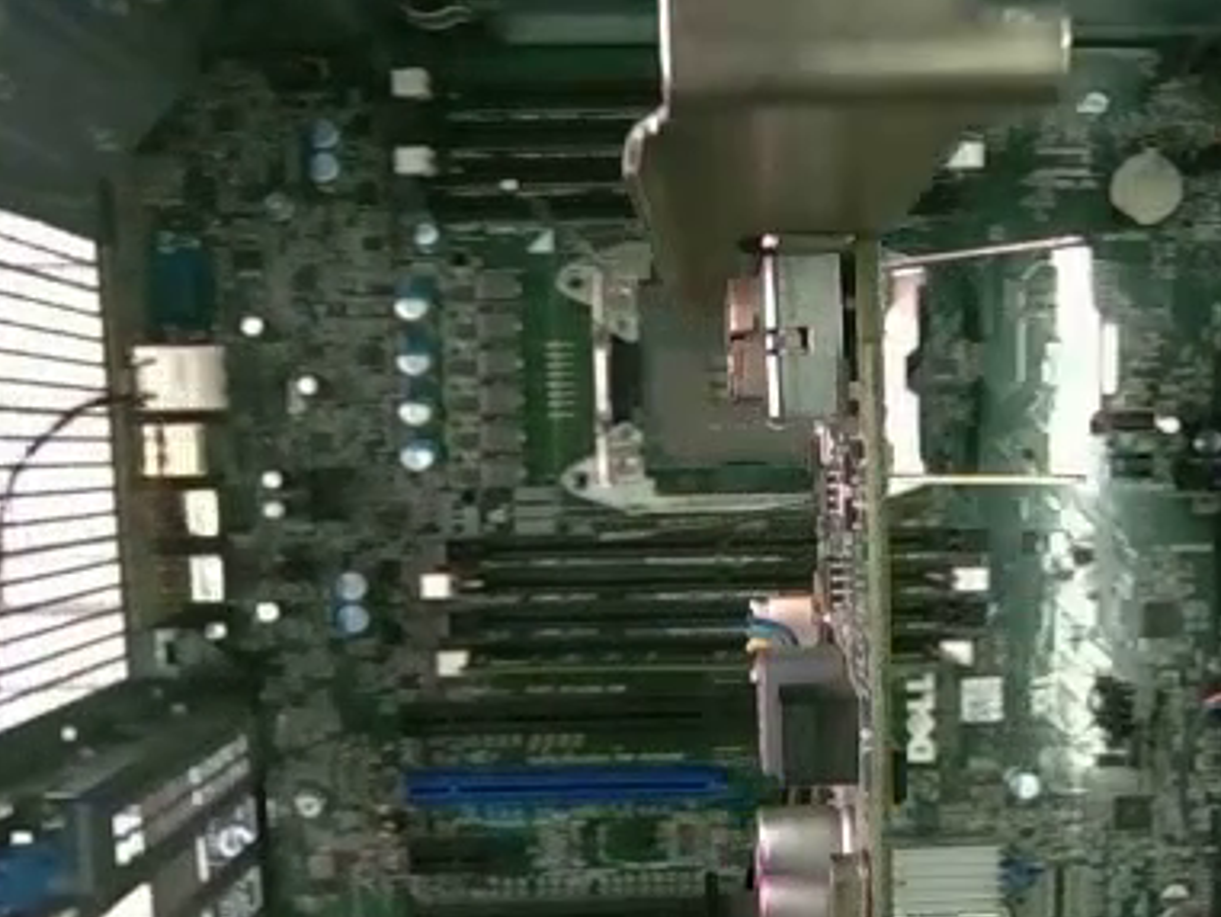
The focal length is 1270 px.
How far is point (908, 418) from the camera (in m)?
0.351
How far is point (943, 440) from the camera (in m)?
0.360
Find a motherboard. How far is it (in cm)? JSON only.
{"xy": [466, 524], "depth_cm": 36.1}
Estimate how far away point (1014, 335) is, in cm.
35.8
